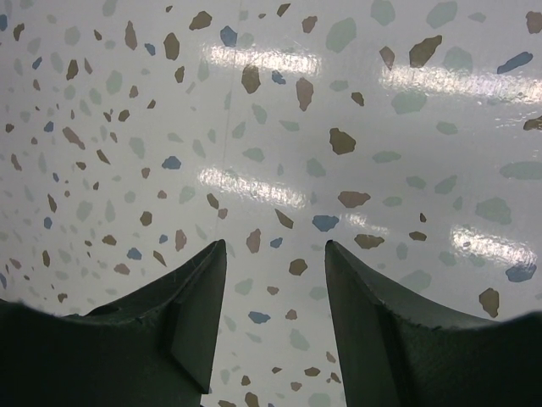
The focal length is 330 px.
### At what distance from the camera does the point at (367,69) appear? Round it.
20 centimetres

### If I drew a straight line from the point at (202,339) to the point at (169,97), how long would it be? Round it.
21 centimetres

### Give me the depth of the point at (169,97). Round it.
26 centimetres

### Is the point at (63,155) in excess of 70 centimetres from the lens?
no

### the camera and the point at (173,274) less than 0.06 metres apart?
no

